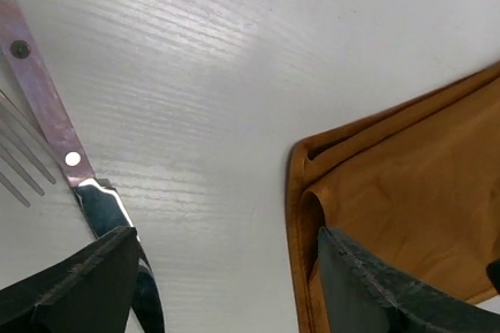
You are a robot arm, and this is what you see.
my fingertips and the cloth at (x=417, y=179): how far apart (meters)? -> 0.219 meters
